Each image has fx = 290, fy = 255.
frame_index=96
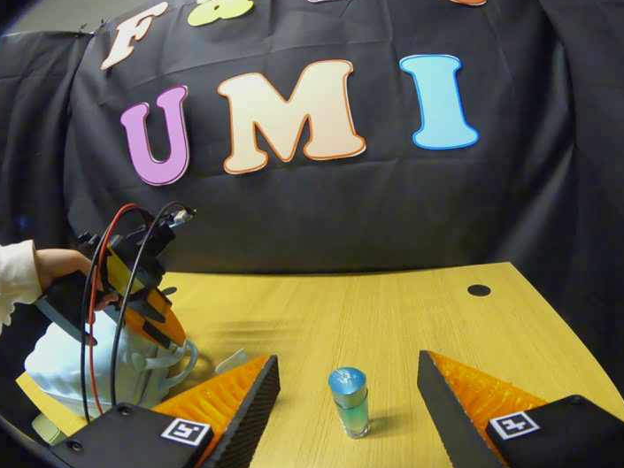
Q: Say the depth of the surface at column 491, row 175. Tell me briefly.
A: Roughly 60.7 centimeters from the viewpoint.
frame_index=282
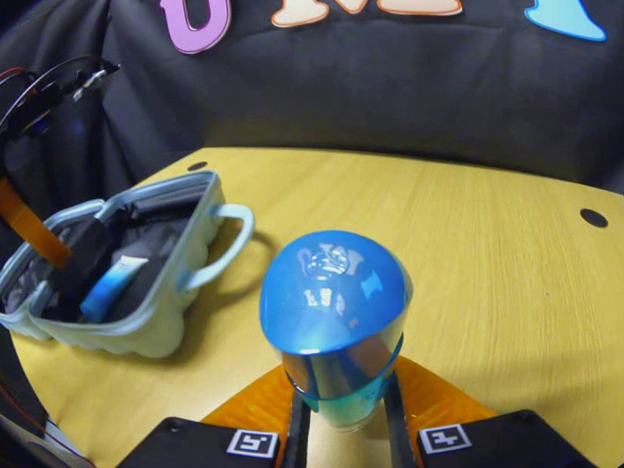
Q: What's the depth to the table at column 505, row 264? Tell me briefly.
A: Approximately 26.6 centimeters.
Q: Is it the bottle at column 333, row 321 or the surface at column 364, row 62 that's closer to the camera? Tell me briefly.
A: Pretty sure it's the bottle at column 333, row 321.
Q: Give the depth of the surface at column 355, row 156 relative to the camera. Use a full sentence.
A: The camera is 56.3 centimeters from the surface at column 355, row 156.
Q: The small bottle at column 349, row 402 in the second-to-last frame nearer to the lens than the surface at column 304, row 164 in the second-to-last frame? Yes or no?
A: yes
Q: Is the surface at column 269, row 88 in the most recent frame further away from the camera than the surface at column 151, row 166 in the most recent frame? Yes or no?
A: no
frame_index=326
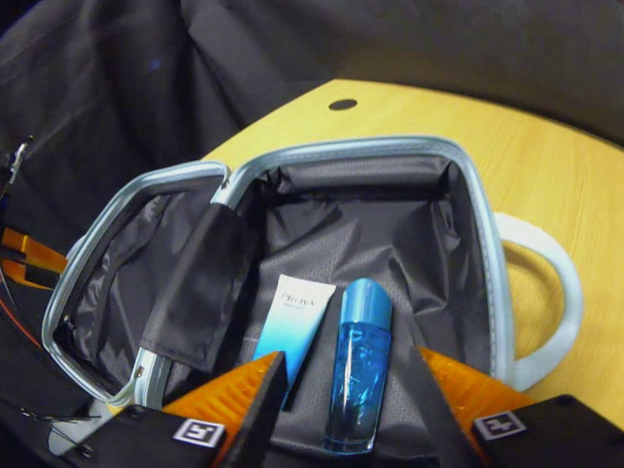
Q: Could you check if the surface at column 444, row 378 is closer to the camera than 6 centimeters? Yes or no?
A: no
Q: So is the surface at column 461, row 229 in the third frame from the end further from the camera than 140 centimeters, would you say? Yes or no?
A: no
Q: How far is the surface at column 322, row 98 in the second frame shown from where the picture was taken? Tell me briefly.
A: I'd estimate 51.4 centimeters.
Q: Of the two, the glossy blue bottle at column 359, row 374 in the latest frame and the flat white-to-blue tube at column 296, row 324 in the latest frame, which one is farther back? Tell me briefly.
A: The flat white-to-blue tube is deeper.
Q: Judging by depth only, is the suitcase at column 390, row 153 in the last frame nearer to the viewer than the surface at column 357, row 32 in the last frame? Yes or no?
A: yes
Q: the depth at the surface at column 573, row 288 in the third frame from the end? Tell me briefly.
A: I'd estimate 60.9 centimeters.
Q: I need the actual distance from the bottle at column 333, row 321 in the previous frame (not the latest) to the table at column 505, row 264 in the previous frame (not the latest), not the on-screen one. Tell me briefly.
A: Approximately 29.8 centimeters.
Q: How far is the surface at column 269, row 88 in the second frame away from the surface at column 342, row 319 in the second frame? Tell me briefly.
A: roughly 62.2 centimeters
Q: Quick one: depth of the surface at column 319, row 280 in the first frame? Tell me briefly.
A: Looks like 73.5 centimeters.
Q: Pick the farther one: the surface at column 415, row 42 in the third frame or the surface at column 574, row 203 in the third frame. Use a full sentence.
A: The surface at column 415, row 42 in the third frame is more distant.
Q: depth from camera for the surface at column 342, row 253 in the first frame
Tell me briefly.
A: Around 73.5 centimeters.
